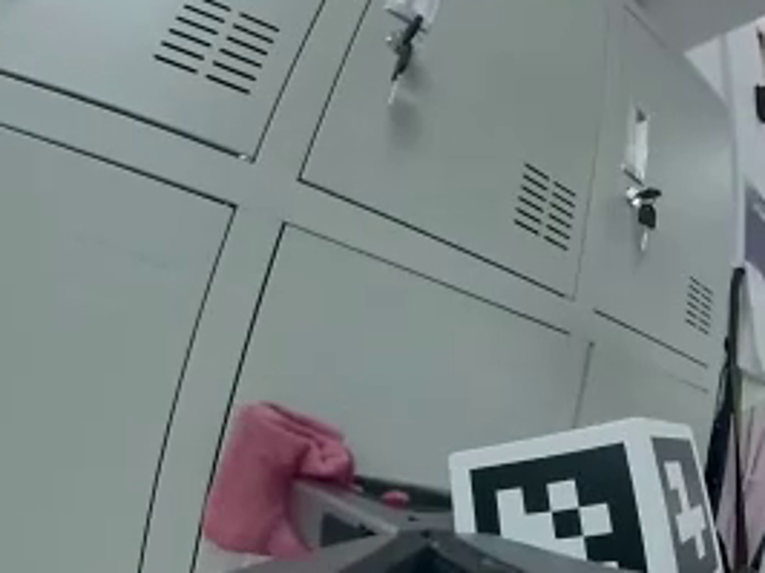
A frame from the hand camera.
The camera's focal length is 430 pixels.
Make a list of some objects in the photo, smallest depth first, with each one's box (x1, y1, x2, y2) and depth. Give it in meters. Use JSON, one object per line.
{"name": "pink cloth", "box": [204, 403, 354, 556], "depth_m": 0.218}
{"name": "gray metal locker", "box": [236, 227, 578, 487], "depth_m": 0.303}
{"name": "gray metal locker", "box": [584, 9, 739, 366], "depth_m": 0.479}

